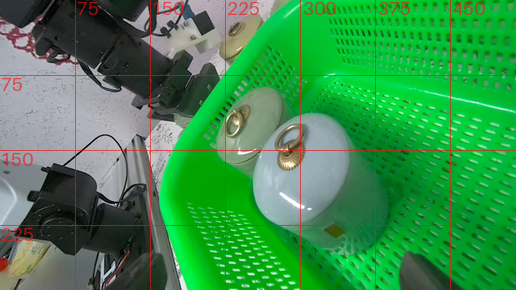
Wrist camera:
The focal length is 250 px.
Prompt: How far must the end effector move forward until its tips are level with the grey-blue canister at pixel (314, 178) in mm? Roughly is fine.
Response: 68 mm forward.

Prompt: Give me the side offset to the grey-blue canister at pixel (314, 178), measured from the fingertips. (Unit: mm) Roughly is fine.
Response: Approximately 19 mm right.

